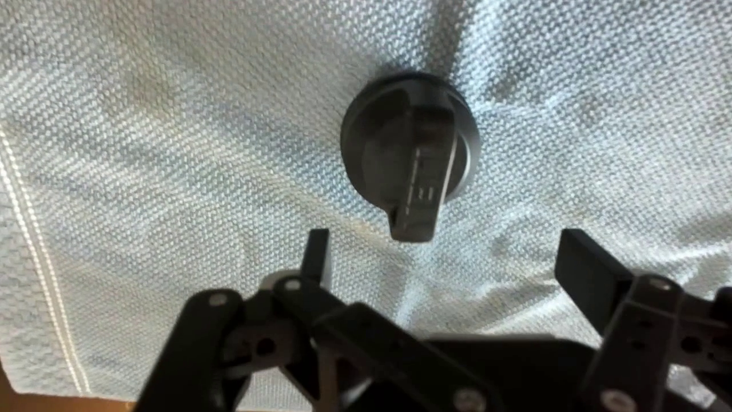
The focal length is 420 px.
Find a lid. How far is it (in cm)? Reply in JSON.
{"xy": [395, 143], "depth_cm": 19.6}
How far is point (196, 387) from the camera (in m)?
0.080
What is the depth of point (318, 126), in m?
0.261
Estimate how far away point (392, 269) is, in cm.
32.2
